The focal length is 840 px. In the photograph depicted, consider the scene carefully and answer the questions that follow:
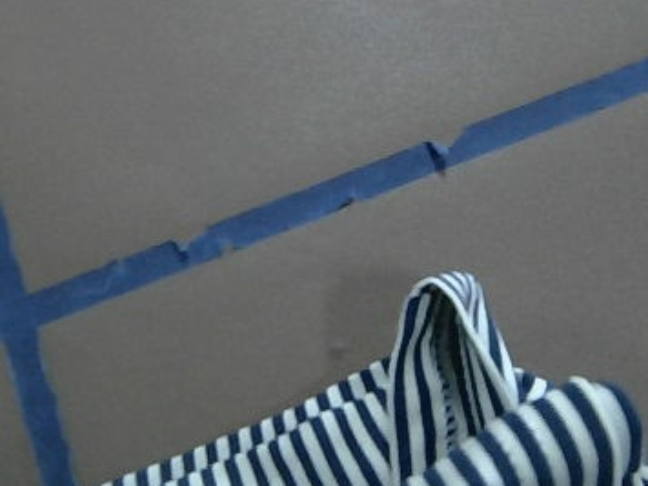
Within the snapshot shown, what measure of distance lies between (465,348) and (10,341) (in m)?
0.12

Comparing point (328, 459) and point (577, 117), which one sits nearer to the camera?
point (328, 459)

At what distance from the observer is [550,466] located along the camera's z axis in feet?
0.58

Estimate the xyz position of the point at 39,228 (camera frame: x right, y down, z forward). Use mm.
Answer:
(-82, -4, 239)

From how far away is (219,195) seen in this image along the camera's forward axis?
24.0cm

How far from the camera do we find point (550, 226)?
0.772 feet

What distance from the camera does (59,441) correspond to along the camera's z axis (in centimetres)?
22.1

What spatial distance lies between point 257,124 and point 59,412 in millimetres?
98

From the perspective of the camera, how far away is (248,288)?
23.2 centimetres

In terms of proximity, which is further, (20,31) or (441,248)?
(20,31)

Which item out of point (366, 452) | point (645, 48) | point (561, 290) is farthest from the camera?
point (645, 48)

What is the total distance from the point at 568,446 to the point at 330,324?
0.237ft

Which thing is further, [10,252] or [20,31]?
[20,31]

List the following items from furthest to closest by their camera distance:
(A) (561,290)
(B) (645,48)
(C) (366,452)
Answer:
1. (B) (645,48)
2. (A) (561,290)
3. (C) (366,452)

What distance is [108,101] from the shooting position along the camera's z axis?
25.1 centimetres

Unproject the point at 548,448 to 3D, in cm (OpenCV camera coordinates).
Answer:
(4.6, 4.2, 17.8)

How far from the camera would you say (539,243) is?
0.23m

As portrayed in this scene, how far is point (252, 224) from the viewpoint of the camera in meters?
0.24

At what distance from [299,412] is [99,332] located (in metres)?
0.06

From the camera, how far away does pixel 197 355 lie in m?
0.23

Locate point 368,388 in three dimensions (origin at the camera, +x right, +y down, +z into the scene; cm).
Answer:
(1.1, 3.7, 21.6)

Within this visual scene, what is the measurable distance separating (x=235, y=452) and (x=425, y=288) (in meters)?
0.06

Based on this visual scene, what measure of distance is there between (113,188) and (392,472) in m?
0.11
